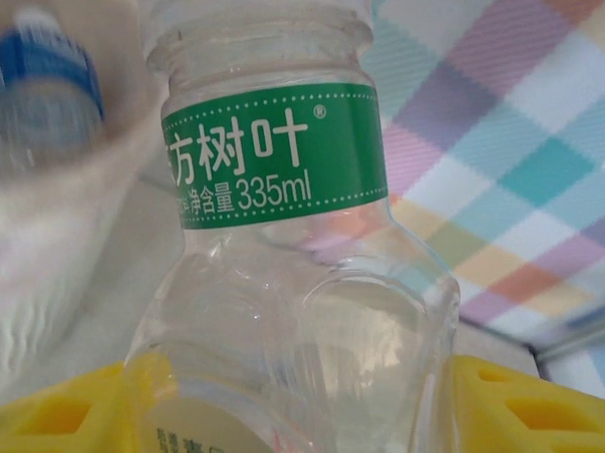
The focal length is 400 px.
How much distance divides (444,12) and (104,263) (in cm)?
45.1

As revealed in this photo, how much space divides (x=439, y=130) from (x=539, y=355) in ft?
1.979

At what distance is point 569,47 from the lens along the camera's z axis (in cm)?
39.6

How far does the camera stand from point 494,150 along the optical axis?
488mm

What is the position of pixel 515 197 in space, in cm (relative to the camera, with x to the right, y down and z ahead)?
(29.3, -3.9, 53.9)

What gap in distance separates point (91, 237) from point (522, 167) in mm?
500

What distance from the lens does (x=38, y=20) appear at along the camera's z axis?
0.948ft

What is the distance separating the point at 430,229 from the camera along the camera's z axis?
593 millimetres

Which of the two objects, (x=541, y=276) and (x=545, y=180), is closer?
(x=545, y=180)

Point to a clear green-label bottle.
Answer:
(273, 153)

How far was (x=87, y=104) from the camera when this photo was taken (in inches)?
9.90

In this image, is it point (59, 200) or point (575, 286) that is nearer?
point (59, 200)

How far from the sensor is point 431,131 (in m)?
0.475

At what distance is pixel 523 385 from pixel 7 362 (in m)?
0.338

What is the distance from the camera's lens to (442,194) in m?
0.544

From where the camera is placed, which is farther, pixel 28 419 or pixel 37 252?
pixel 37 252

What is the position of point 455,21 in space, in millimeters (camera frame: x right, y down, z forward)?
(150, -202, 386)

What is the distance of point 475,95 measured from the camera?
0.439m
